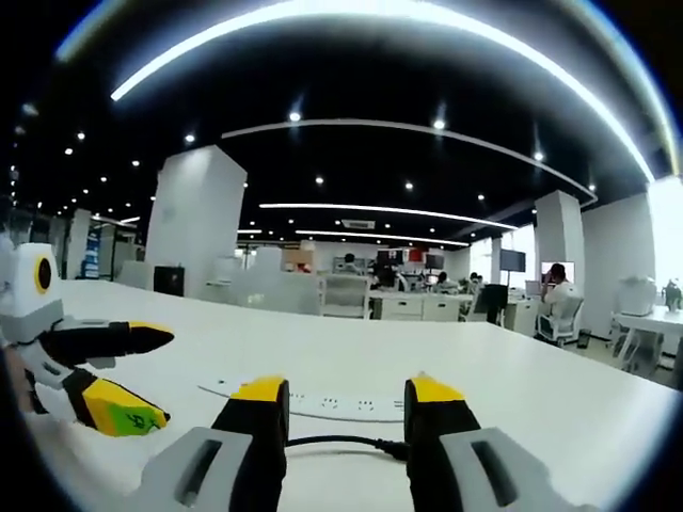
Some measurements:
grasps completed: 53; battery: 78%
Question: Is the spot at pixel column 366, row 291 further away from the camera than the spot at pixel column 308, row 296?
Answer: yes

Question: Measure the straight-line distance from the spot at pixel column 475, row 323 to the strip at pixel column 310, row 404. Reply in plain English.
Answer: The distance of the spot at pixel column 475, row 323 from the strip at pixel column 310, row 404 is about 31.3 inches.

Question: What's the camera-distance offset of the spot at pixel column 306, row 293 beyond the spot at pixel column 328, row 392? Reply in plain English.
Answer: The range offset of the spot at pixel column 306, row 293 beyond the spot at pixel column 328, row 392 is 33.5 inches.

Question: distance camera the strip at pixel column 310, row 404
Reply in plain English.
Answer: The strip at pixel column 310, row 404 is at a depth of 9.4 inches.

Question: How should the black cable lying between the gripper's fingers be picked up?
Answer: Grip it gently by the thicker plug end, without yanking the cord.

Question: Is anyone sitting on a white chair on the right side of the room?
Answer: Yes, a person in a light top is sitting there.

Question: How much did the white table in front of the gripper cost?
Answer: I can't tell the table's price from a photo.

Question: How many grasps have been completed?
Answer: 53 grasps

